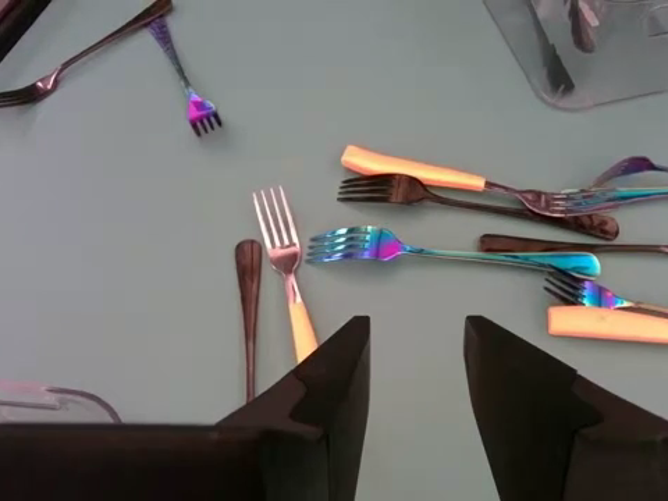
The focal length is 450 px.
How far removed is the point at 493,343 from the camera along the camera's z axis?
0.09m

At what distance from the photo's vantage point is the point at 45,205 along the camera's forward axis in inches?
14.69

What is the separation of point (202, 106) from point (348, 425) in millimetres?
374

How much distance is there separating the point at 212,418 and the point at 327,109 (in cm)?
25.7

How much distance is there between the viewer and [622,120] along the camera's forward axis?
1.145 feet

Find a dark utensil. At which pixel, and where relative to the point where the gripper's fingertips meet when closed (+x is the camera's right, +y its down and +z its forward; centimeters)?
(248,313), offset (-7.7, 2.2, 20.0)

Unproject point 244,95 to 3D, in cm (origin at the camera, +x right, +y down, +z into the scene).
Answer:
(-7.8, -13.7, 40.6)

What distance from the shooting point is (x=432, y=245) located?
31.7cm

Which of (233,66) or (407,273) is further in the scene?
(233,66)

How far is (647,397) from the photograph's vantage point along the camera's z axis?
0.25 m

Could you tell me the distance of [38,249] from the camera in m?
0.35

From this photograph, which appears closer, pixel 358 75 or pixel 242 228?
pixel 242 228

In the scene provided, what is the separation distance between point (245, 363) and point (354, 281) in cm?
8.9

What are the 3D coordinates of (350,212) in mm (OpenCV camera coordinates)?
(13, -29, 338)

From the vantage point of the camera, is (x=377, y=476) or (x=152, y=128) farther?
(x=152, y=128)

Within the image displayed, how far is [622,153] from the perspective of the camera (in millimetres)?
335

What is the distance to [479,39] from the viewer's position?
407 mm

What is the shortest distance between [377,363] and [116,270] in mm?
200
